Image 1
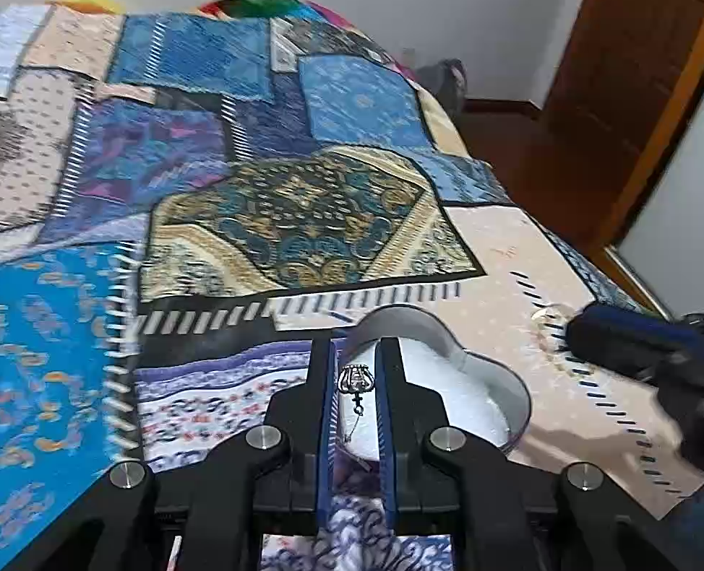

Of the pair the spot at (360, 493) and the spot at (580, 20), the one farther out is the spot at (580, 20).
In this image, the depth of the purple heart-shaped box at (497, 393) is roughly two hundred sixteen millimetres.
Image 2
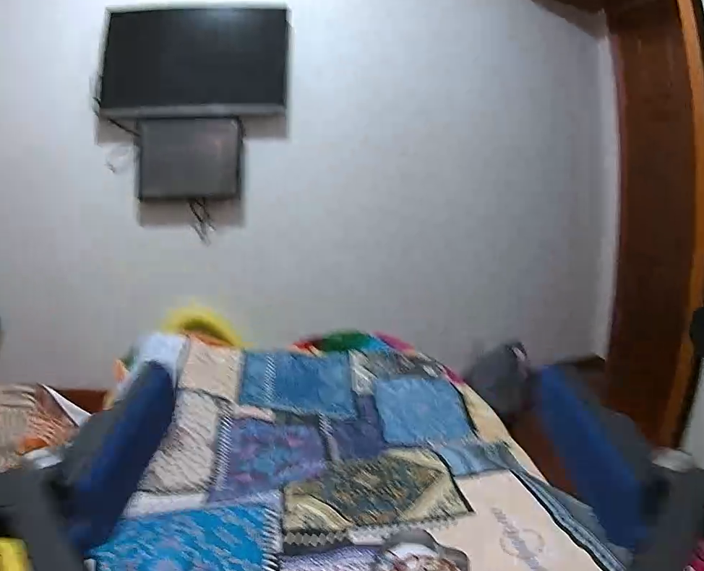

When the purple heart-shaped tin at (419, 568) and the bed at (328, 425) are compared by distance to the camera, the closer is the purple heart-shaped tin.
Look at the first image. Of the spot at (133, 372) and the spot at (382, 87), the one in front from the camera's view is the spot at (133, 372).
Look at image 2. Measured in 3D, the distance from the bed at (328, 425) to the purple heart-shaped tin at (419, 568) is four hundred eighty millimetres.
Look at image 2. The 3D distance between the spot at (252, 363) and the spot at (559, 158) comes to one thousand seven hundred seventy-seven millimetres.
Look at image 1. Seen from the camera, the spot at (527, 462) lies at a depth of two hundred ten millimetres.
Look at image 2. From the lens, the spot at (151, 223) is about one thousand five hundred thirty-nine millimetres away.
